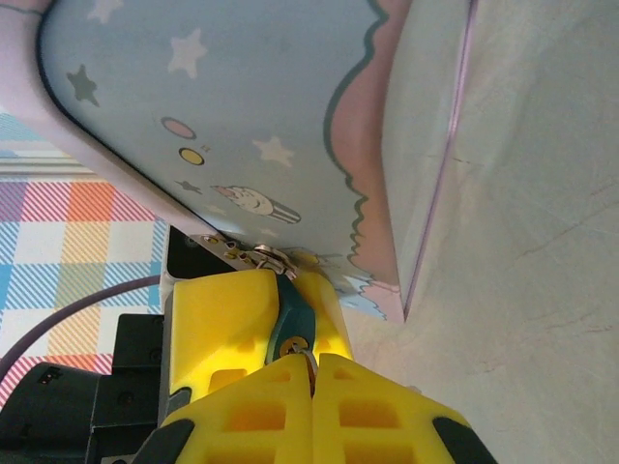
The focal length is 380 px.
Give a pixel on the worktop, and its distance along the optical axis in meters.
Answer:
(522, 243), 0.167 meters

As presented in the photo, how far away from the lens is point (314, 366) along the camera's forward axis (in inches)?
3.37

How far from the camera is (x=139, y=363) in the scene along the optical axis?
0.152 meters

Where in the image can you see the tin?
(243, 107)

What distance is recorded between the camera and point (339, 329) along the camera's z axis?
113mm

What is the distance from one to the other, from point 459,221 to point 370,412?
0.561ft

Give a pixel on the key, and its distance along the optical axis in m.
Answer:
[308,359], 0.088 m

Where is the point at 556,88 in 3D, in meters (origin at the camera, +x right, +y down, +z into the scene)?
(0.098, -0.057, 0.147)

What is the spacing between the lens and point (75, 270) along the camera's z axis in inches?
29.36

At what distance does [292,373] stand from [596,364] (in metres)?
0.116

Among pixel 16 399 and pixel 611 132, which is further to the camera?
pixel 16 399

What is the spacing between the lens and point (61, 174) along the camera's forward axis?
0.789 m

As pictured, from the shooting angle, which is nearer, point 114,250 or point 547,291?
point 547,291

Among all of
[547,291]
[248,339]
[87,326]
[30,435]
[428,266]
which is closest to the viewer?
[248,339]

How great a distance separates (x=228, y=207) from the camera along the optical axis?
0.294 ft

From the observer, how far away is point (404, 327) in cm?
30.6

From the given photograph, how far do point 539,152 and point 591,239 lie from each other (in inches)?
1.71

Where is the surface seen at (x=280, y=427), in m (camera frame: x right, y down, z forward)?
(-0.004, 0.036, 0.070)

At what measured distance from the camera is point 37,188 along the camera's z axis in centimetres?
78.4

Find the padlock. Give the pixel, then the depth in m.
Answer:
(287, 324), 0.100 m
